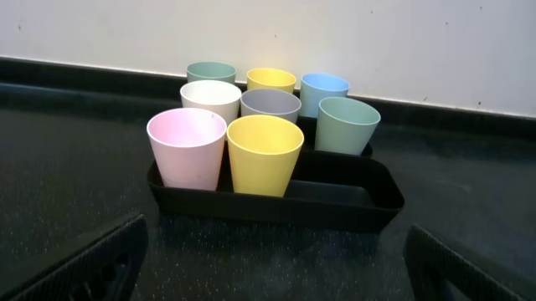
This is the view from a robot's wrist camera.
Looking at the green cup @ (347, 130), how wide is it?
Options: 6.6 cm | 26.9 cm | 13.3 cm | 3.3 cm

6.6 cm

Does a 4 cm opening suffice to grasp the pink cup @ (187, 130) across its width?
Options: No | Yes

No

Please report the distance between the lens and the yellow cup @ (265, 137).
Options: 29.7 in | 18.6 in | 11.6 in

11.6 in

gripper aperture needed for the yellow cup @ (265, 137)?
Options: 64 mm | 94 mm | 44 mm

64 mm

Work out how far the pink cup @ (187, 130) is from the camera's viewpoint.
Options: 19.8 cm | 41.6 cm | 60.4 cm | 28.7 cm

28.7 cm

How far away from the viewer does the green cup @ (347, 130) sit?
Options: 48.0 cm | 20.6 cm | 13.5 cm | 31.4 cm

31.4 cm

